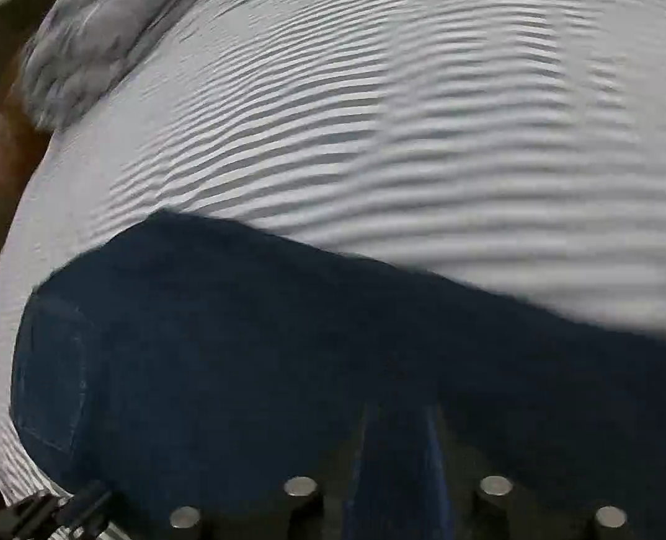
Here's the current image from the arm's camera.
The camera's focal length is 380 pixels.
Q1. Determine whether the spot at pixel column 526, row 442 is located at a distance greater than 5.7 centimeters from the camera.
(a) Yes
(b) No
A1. a

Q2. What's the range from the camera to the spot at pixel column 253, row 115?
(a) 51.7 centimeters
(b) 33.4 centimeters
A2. b

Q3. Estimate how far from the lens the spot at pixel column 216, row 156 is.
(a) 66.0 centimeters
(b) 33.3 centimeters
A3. b

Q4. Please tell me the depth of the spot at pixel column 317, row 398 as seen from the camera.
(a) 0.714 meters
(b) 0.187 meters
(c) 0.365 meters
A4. b

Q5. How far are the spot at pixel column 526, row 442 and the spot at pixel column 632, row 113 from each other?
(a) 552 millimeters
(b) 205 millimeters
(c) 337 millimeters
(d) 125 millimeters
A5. b

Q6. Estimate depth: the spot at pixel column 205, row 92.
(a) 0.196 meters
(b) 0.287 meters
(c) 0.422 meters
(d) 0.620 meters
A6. c

